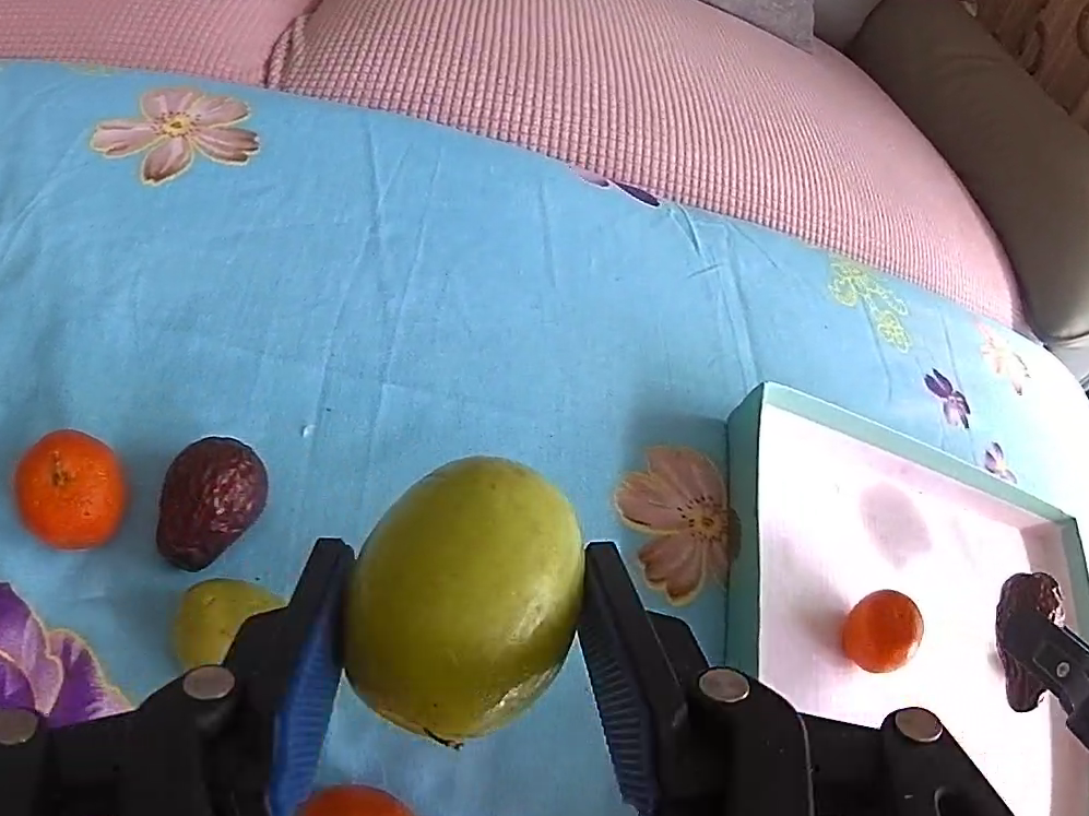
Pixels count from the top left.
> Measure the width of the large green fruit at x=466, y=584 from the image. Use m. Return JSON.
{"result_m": 0.036}
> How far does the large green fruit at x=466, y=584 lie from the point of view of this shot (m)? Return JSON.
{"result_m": 0.094}
